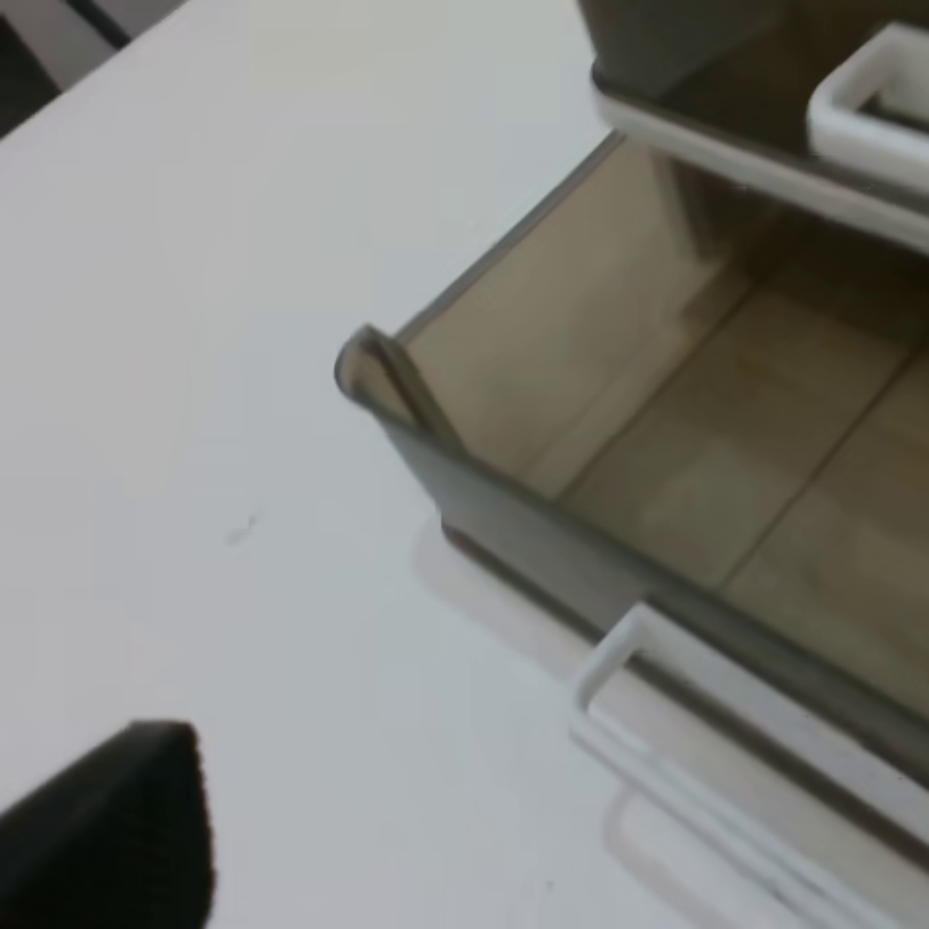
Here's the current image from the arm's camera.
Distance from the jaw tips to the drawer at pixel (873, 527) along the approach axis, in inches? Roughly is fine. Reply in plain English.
The approach-axis offset between the TCP and the drawer at pixel (873, 527) is 9 inches.
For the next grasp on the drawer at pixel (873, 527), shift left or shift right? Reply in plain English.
To grasp the drawer at pixel (873, 527), the jaws have to slide right.
